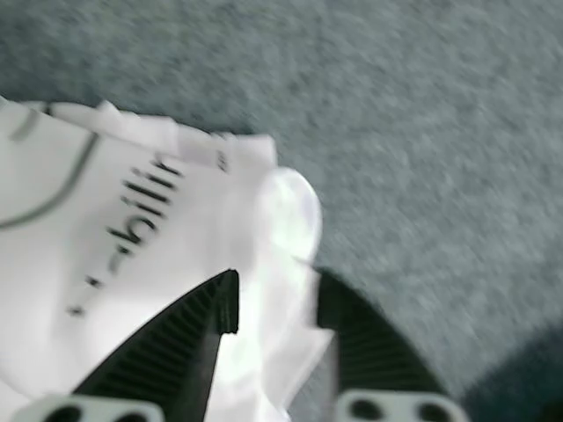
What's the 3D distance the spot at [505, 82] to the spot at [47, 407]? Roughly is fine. My estimate is 233 mm.
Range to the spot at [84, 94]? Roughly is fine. Looks like 195 mm.
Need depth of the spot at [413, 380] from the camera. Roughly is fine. That's 83 mm.
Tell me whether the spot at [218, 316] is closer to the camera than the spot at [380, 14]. yes
